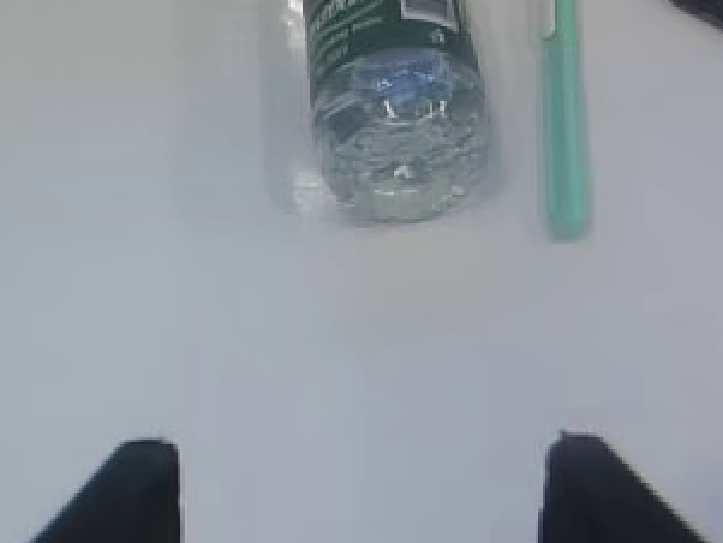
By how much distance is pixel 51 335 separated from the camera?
15.53 inches

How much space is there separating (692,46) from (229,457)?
24.2cm

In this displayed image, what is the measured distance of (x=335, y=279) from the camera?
0.40m

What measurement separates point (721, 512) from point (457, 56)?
164mm

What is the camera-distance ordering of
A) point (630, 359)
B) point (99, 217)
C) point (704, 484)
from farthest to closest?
point (99, 217) > point (630, 359) > point (704, 484)

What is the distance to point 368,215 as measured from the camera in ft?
1.36

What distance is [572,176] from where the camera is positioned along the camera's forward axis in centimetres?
41.5

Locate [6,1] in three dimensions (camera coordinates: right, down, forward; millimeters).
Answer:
(-150, -114, 491)

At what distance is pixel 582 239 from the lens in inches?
16.08

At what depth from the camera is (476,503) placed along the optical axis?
35.5 cm

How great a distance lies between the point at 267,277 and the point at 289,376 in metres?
0.04

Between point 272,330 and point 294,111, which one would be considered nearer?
point 272,330

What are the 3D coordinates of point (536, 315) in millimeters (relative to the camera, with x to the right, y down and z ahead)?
(58, 15, 392)

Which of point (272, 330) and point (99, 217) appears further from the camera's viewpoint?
point (99, 217)

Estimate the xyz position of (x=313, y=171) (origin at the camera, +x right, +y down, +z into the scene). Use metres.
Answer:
(-0.018, -0.037, 0.431)

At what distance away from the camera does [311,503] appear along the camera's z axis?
1.172 feet

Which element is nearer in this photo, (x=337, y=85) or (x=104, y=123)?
(x=337, y=85)

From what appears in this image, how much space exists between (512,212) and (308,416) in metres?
0.11

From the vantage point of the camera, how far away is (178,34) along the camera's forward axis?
47.6 centimetres

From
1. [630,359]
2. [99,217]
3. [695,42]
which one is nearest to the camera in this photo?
[630,359]

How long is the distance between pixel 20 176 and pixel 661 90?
243mm

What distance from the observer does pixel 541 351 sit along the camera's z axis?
384mm

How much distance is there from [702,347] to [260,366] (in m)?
0.14
